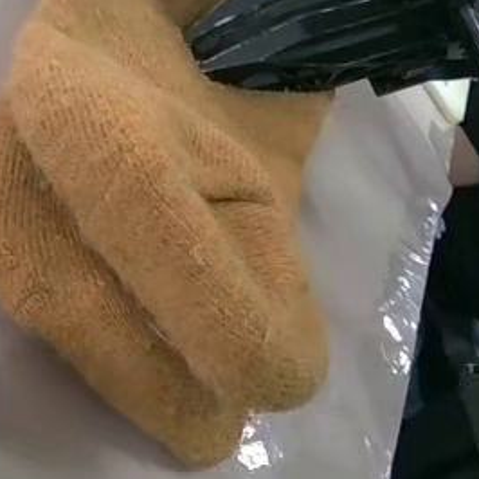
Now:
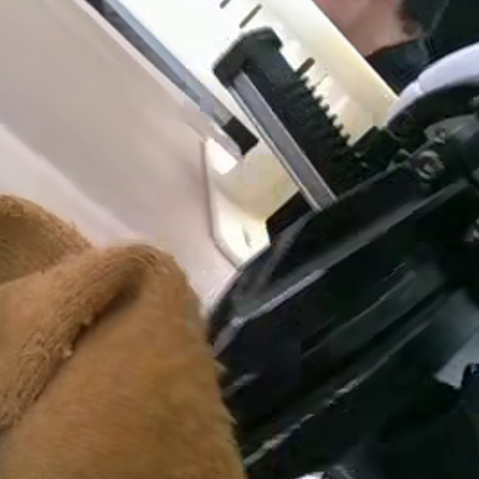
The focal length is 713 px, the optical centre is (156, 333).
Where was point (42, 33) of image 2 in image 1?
out of view
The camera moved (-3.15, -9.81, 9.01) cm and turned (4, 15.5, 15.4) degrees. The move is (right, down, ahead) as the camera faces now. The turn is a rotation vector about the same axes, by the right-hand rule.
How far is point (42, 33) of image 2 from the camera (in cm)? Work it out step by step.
Match in image 1: out of view, so can't triangulate
Depth ≈ 36.0 cm
